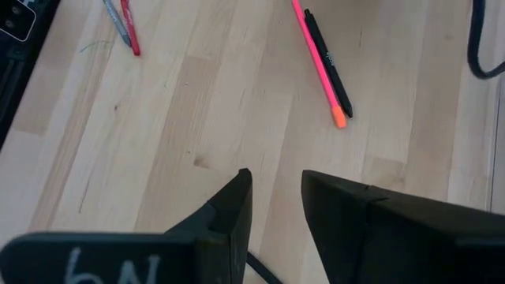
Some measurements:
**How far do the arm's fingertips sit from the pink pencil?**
approx 0.212 meters

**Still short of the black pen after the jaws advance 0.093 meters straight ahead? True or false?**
True.

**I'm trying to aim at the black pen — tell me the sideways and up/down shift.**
Shift 0.077 meters right and 0.043 meters up.

